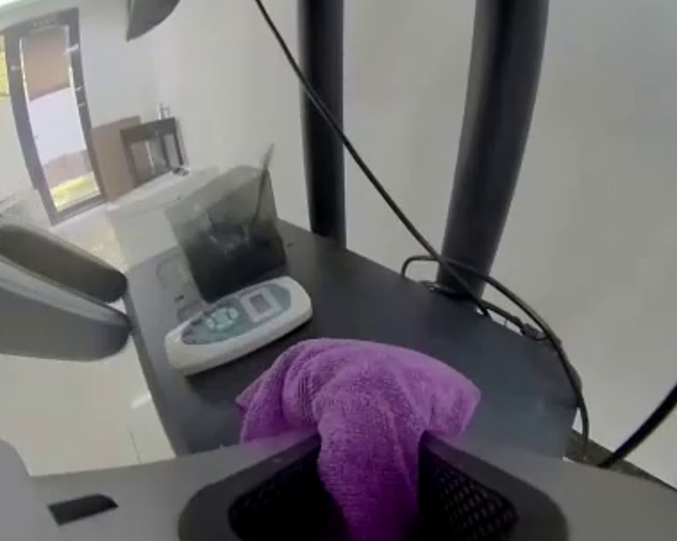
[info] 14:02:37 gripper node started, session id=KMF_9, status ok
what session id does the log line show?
the session id in the log is KMF_9.
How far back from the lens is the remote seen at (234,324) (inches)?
7.7 inches
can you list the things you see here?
there's a purple cloth, a white and teal handheld device with buttons and a small screen, a dark see-through container, some black cables, two dark posts and a glass door in the background.
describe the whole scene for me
a purple cloth is held in the gripper above a dark surface, with a white and teal device and a dark translucent container further back. two dark posts rise behind it against a pale wall, with black cables running around them. off to the left there's a bright room with a glass door.
